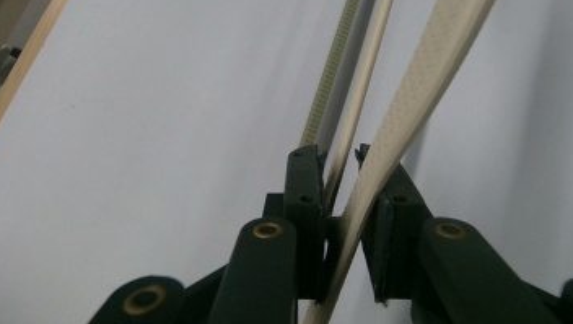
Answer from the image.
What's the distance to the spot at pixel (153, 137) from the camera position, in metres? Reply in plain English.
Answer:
The spot at pixel (153, 137) is at a depth of 0.22 m.
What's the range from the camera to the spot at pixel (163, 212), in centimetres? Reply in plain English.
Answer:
Seen from the camera, the spot at pixel (163, 212) lies at a depth of 20 cm.
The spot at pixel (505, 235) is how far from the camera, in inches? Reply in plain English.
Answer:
Measured from the camera, the spot at pixel (505, 235) is 5 in away.
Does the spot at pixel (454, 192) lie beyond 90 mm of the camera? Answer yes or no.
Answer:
Yes.
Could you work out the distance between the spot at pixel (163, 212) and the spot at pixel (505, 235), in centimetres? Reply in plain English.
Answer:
The straight-line distance between the spot at pixel (163, 212) and the spot at pixel (505, 235) is 17 cm.
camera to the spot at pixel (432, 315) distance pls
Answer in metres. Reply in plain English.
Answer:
The spot at pixel (432, 315) has a depth from the camera of 0.07 m.
